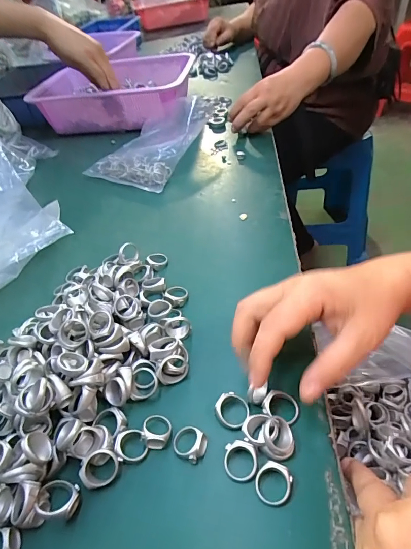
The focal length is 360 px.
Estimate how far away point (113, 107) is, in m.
0.715
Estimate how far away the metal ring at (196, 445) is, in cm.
25.2
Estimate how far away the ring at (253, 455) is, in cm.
23.9
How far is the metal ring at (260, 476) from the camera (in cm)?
22.7
